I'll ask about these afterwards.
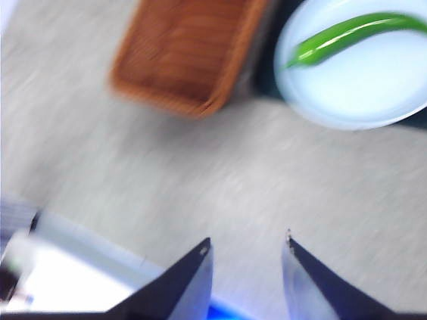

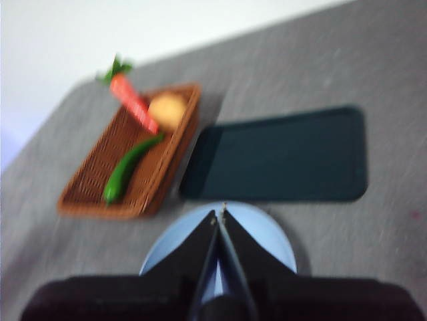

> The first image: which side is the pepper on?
Right.
